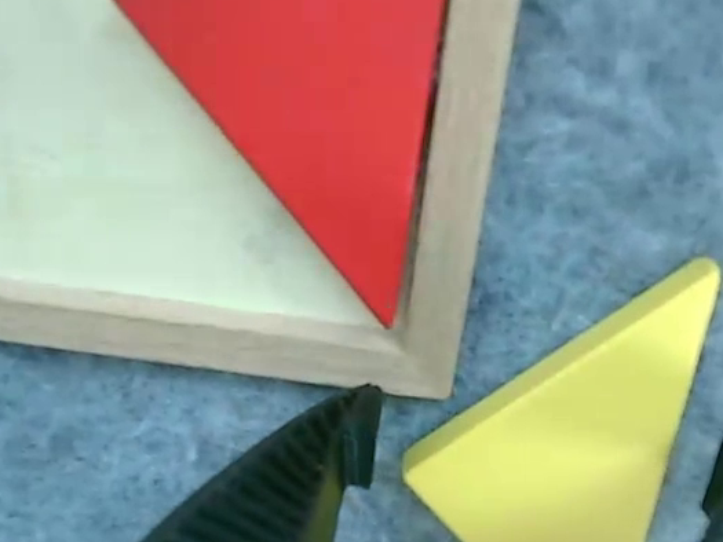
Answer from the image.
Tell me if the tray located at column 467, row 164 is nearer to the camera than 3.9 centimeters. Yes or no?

no

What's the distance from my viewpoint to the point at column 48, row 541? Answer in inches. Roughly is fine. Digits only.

6

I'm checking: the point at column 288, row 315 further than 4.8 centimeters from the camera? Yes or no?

yes

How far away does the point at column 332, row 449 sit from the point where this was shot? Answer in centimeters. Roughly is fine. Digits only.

10

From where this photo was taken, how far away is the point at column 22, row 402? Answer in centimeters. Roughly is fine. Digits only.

13

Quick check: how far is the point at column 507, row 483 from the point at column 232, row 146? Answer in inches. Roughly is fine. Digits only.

3

